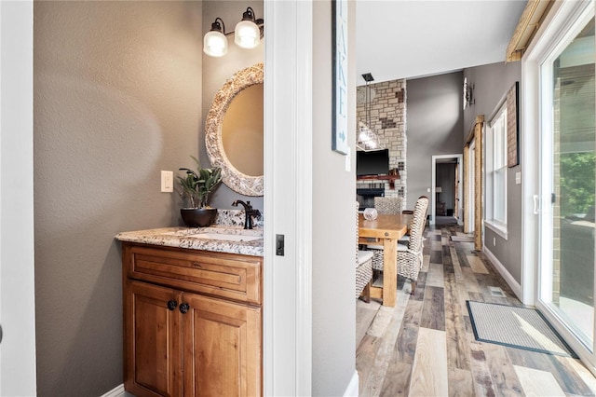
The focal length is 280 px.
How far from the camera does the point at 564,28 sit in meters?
1.96

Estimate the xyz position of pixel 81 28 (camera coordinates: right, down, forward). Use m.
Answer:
(-0.98, -0.77, 1.26)

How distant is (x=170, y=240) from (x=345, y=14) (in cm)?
125

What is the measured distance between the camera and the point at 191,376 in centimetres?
116

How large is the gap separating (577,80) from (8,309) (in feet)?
9.65

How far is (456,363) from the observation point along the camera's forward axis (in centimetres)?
171

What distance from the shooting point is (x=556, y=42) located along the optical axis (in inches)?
82.8

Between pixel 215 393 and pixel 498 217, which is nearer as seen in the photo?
pixel 215 393

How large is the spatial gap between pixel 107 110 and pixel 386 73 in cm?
320

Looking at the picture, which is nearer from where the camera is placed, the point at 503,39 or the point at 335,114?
the point at 335,114

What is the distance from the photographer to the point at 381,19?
7.96ft

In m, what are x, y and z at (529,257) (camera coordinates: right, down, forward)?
(2.10, 0.54, 2.52)

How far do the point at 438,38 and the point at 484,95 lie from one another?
2.62 meters

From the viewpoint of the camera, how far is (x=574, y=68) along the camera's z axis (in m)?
1.97

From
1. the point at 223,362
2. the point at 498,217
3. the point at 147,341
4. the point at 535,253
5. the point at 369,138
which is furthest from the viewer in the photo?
the point at 369,138

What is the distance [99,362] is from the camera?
4.33 feet

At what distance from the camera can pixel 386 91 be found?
25.3ft

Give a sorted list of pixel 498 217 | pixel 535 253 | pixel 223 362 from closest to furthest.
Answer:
pixel 223 362
pixel 535 253
pixel 498 217

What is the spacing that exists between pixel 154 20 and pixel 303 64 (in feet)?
3.99

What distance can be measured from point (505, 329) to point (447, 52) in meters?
2.71

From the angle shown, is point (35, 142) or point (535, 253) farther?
point (535, 253)

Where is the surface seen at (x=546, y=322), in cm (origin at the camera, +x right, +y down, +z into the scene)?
(199, 100, 223)

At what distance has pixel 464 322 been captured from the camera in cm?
226
